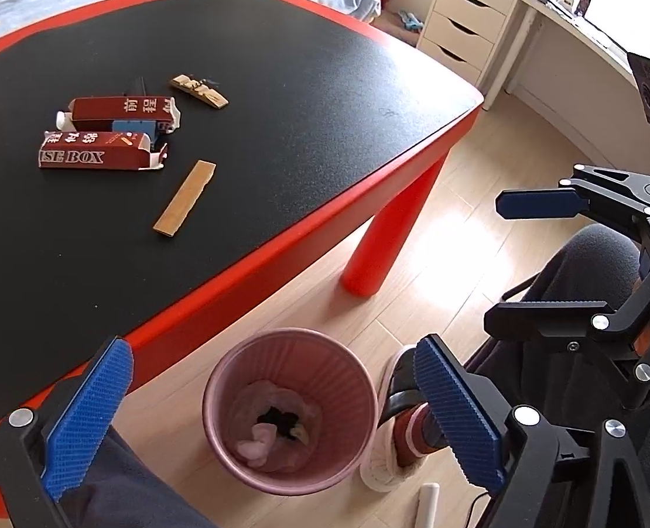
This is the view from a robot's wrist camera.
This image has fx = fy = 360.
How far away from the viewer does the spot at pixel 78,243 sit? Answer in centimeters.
16.1

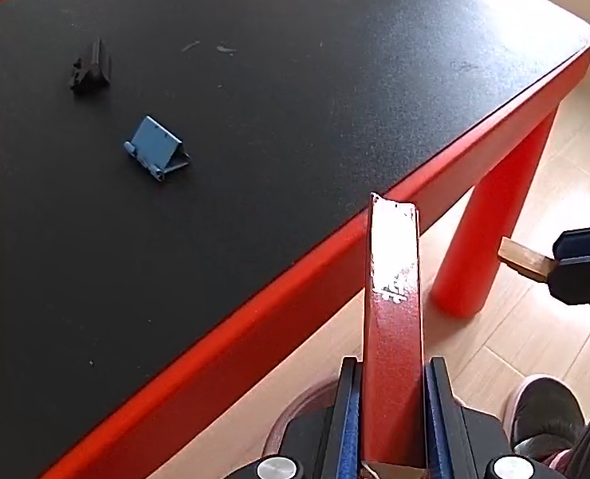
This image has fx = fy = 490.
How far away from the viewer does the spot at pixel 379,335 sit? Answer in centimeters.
11.4

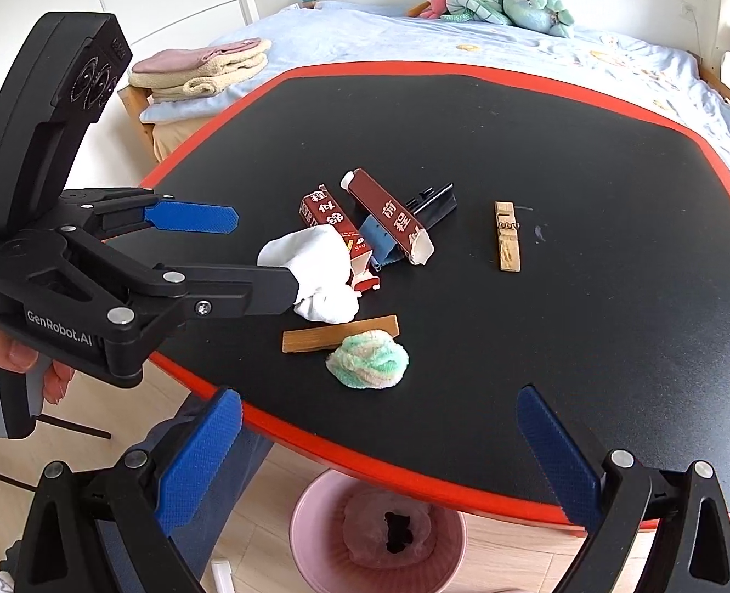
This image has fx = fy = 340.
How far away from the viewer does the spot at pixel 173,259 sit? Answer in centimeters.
23.8

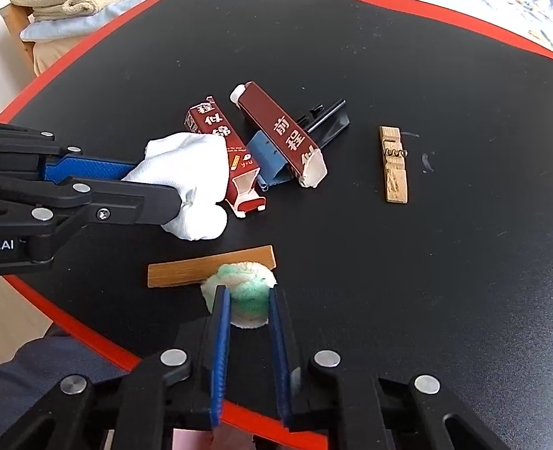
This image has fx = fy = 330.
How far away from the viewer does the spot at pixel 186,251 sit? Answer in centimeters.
15.7

